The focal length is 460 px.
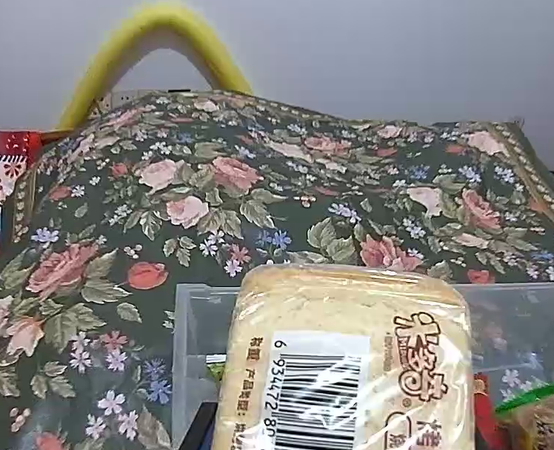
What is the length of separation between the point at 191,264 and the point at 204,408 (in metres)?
0.215

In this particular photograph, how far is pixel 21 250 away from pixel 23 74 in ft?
3.526

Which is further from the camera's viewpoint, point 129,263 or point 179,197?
point 179,197

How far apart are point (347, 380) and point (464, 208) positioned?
1.324ft

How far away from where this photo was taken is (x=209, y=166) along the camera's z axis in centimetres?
40.3

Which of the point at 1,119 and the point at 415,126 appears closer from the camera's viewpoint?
the point at 415,126

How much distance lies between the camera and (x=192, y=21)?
46.43 inches

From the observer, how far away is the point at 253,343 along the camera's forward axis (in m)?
0.095

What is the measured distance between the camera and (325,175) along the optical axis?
1.598 ft

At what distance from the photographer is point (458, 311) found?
0.317 ft

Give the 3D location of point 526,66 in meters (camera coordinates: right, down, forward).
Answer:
(0.872, -0.610, 1.405)

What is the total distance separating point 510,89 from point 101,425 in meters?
1.680

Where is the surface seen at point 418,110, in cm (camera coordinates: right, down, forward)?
(47.4, -40.6, 148.6)

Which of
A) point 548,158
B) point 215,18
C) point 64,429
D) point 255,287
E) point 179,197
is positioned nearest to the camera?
point 255,287

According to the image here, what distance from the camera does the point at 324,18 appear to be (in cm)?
123.8

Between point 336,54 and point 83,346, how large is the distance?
1.255 metres

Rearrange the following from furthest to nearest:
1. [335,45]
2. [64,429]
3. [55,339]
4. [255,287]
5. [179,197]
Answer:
[335,45]
[179,197]
[55,339]
[64,429]
[255,287]

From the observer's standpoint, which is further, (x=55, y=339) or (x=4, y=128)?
(x=4, y=128)

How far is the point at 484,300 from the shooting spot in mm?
243

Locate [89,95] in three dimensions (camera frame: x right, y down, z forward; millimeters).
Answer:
(-553, -392, 1230)

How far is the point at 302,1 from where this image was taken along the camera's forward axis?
1197mm

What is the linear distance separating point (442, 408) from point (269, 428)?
0.035 m

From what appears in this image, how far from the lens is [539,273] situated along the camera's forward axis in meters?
0.364
